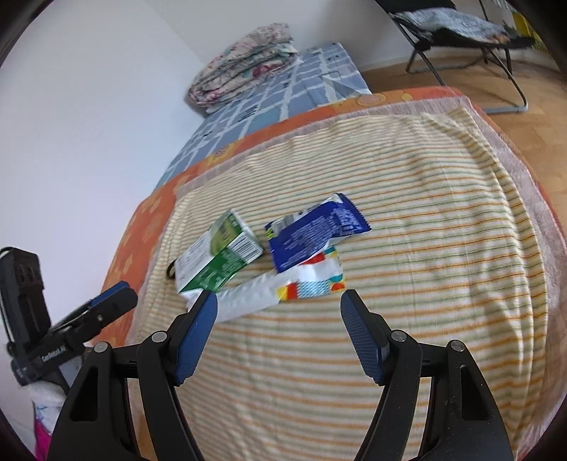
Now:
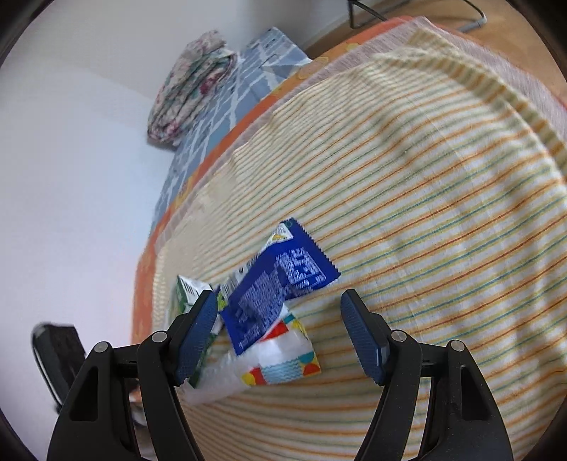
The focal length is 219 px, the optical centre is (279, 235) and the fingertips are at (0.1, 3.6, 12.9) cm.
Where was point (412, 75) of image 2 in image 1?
[442, 136]
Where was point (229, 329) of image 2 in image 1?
[274, 253]
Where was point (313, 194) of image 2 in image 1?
[358, 184]
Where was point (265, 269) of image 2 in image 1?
[323, 214]
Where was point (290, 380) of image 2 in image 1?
[319, 294]
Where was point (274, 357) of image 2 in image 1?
[310, 277]
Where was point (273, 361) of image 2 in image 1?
[309, 279]
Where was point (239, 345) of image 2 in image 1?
[281, 265]
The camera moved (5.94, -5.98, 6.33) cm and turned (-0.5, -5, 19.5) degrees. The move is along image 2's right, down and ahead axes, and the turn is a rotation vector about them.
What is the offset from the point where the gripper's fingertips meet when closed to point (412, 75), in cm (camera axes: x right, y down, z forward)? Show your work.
In image 1: (442, 136)
Lens distortion: too large to triangulate
Depth ≈ 11.8 cm
Right of the camera ≈ 11.1 cm
Down from the camera ≈ -13.3 cm
Offset = (right, down, depth) - fingertips = (11.1, -13.3, 11.8) - (0.1, 3.6, 12.9) = (11.0, -16.9, -1.1) cm
Between the fingers? no
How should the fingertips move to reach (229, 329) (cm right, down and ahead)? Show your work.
In image 1: (274, 253)
Lens distortion: too large to triangulate
Depth ≈ 15.7 cm
Right of the camera ≈ -3.9 cm
Down from the camera ≈ 7.4 cm
Offset = (right, down, depth) - fingertips = (-3.9, 7.4, 15.7) - (0.1, 3.6, 12.9) = (-4.0, 3.8, 2.8) cm
Between the fingers? no
